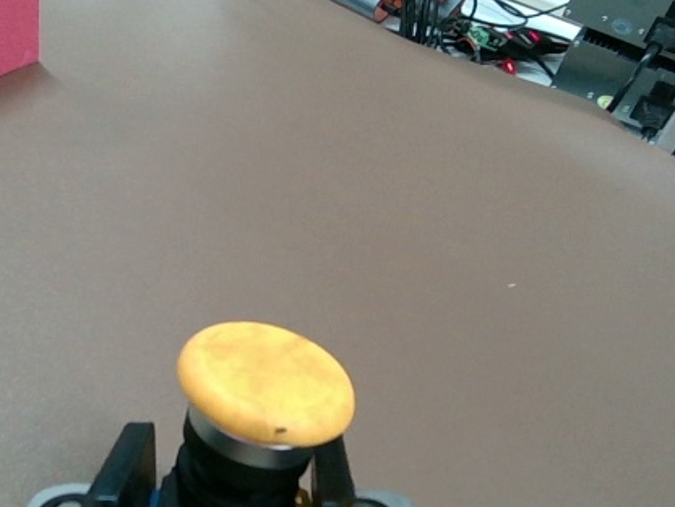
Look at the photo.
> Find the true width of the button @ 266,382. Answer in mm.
Around 37 millimetres, I'd say.
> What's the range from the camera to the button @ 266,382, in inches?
Around 5 inches.
